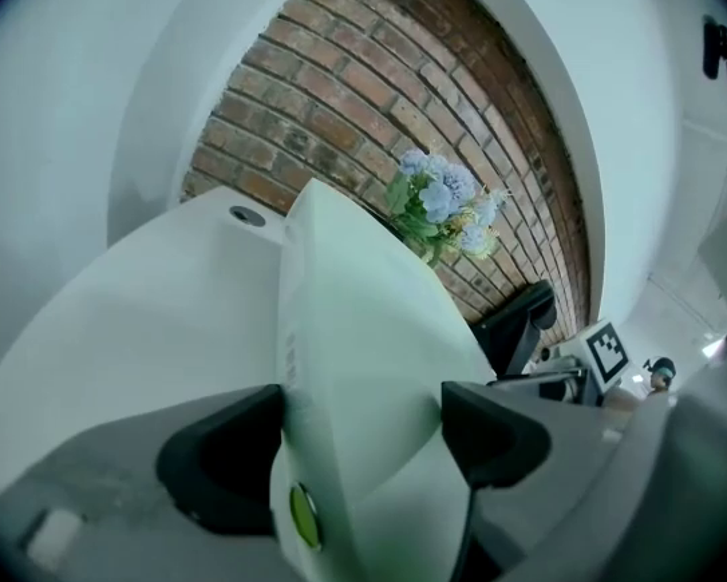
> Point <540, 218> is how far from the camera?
21.7 in
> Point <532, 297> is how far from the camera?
25.5 in
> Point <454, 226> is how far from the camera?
12.0 in
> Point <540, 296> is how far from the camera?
24.7 in
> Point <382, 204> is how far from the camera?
17.1 in
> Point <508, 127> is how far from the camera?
14.3 in
